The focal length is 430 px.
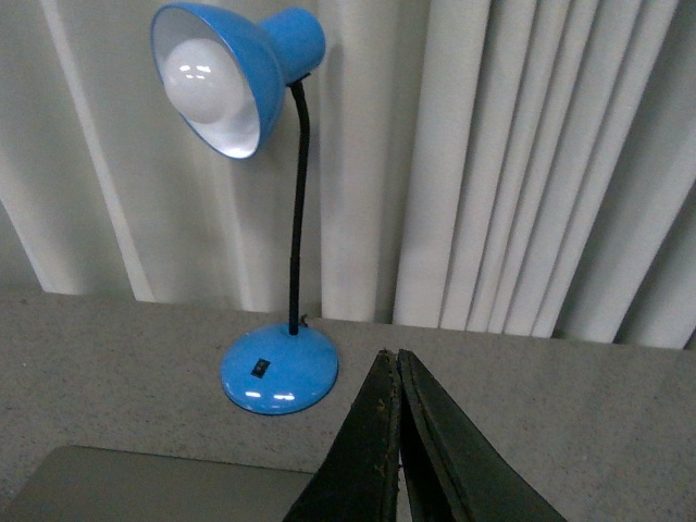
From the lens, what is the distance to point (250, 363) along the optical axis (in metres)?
0.497

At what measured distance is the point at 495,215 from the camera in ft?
1.587

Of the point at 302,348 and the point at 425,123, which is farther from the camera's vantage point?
the point at 302,348

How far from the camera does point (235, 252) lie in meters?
0.565

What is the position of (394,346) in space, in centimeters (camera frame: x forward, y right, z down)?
(56.1, 5.9, 10.3)

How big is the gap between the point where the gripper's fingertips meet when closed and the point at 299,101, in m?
0.339

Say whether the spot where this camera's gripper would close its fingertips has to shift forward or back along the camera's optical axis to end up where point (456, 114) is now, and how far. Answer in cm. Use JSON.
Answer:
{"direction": "forward", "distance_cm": 31.7}

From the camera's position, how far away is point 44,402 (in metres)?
0.471

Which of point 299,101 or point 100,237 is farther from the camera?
point 100,237

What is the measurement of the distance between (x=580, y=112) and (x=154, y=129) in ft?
1.514

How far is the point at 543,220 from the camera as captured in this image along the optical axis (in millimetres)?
483

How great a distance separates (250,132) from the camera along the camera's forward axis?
341 millimetres

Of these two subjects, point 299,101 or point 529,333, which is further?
point 529,333

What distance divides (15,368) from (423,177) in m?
0.529

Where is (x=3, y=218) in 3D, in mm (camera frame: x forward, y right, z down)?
(589, -474, -67)

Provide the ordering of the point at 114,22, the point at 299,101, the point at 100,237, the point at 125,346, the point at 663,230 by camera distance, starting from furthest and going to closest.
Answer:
the point at 100,237 > the point at 125,346 > the point at 663,230 > the point at 114,22 > the point at 299,101

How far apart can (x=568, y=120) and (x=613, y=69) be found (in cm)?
5.5

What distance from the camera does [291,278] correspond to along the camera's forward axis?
48.8 centimetres

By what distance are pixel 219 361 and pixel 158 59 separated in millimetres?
343

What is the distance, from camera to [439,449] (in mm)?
69

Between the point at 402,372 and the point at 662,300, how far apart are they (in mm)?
596

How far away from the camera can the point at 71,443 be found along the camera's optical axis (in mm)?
430

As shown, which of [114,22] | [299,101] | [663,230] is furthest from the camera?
[663,230]

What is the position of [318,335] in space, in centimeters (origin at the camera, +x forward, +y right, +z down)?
(55.0, -3.9, 8.7)

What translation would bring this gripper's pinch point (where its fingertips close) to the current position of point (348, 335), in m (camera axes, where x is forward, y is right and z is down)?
(0.477, -0.008, 0.069)

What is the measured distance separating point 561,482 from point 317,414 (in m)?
0.249

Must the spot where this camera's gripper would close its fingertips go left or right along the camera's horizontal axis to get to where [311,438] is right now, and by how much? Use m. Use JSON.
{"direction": "left", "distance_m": 0.046}
